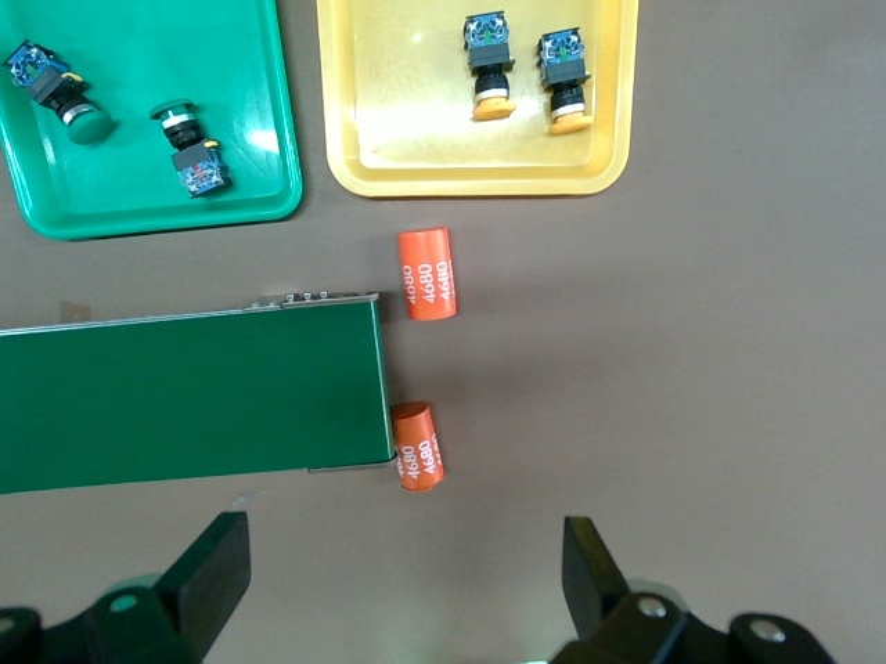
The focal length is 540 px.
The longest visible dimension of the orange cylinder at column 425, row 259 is eight centimetres.
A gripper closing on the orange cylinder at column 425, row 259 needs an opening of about four centimetres.
